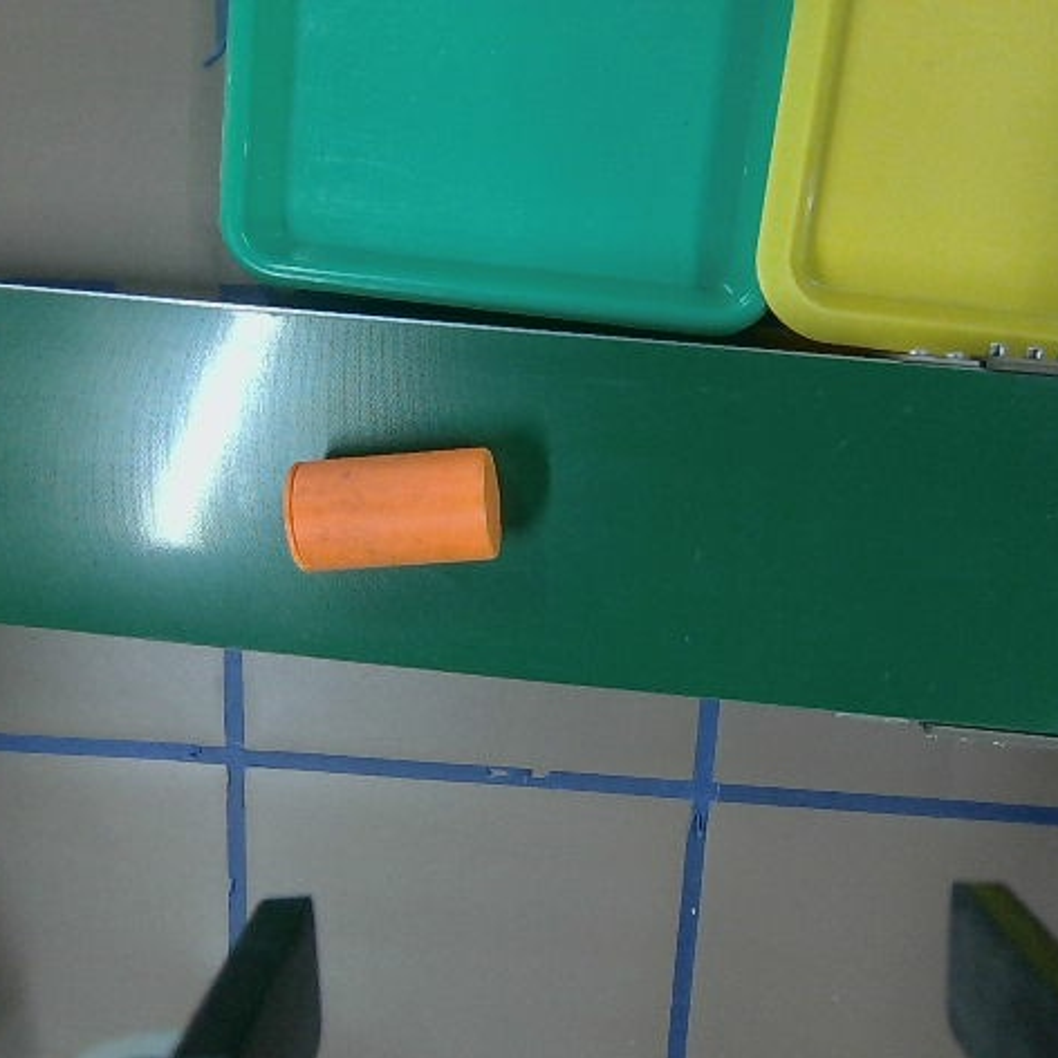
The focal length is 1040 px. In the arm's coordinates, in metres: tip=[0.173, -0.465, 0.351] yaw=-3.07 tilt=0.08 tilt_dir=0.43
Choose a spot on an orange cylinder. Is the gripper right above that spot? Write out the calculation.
Orange cylinder: pixel (418, 505)
Going straight down, the gripper lands at: (632, 580)
Error right in the image: about -0.084 m
Error up in the image: about 0.036 m
Image right, in the arm's axes = (cos(yaw), sin(yaw)) = (cos(-3.07), sin(-3.07)) = (-0.997, -0.072)
Image up, in the arm's axes = (-sin(yaw), cos(yaw)) = (0.072, -0.997)
Move = error right * image right + error up * image up = -0.084 * (-0.997, -0.072) + 0.036 * (0.072, -0.997) = (0.086, -0.030) m
Target = tip + move = (0.173, -0.465) + (0.086, -0.030) = (0.259, -0.495) m
Distance to move = sqrt(0.086^2 + (-0.030)^2) = 0.091 m
Lined up (within 0.02 m)? 0.091 >= 0.02, so no
